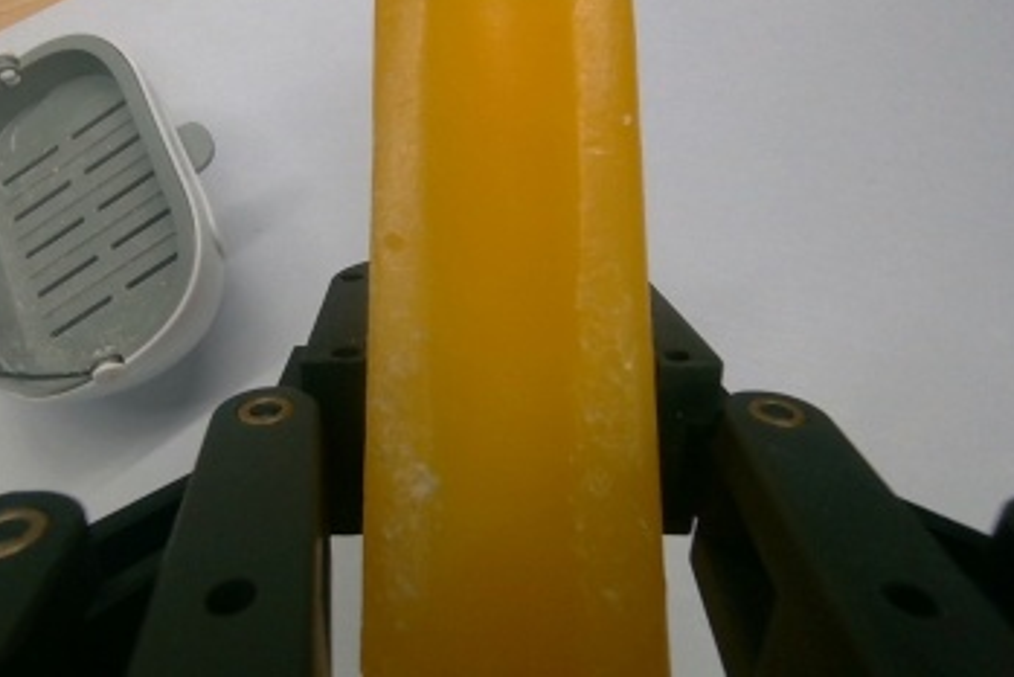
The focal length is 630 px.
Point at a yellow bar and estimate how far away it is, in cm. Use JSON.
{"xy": [509, 524], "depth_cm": 7.0}
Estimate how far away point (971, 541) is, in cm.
6.6
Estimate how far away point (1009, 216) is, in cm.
25.1
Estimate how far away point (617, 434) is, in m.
0.072
